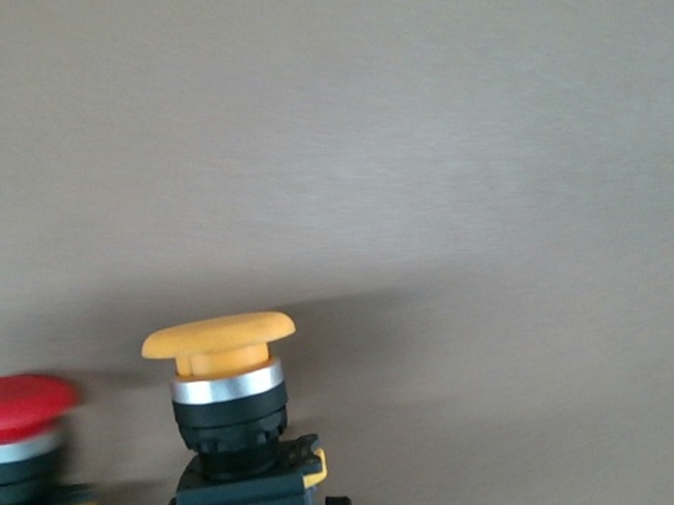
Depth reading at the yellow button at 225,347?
Roughly 132 millimetres from the viewpoint.
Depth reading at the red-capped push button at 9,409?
Roughly 154 millimetres from the viewpoint.
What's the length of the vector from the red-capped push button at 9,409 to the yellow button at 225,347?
About 71 millimetres apart.
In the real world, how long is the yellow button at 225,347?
That's around 33 millimetres.
